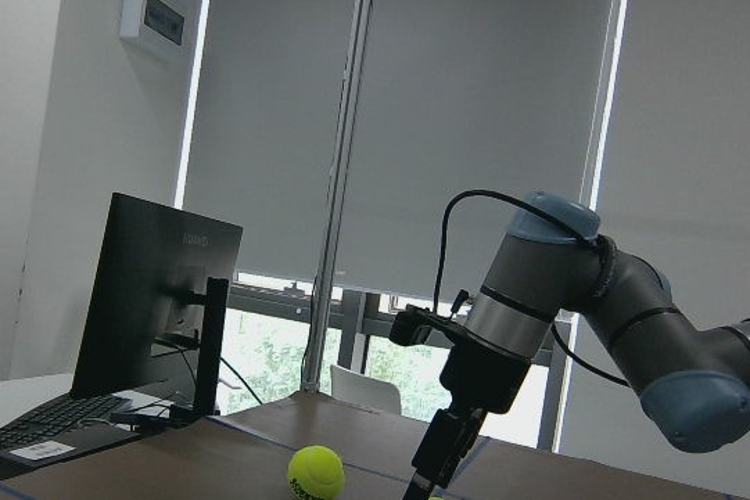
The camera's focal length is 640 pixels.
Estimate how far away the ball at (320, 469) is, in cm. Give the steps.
Real size: about 6.6 cm
Edges: (295, 495), (336, 454)
Size in pixels = sqrt((336 - 295)^2 + (495 - 454)^2) = 58 px
Distance from the camera = focal length * real size / size in pixels = 640 * 6.6 / 58 = 72.8 cm
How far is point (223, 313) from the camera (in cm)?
118.2
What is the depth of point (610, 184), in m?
2.146
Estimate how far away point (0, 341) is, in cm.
214.1
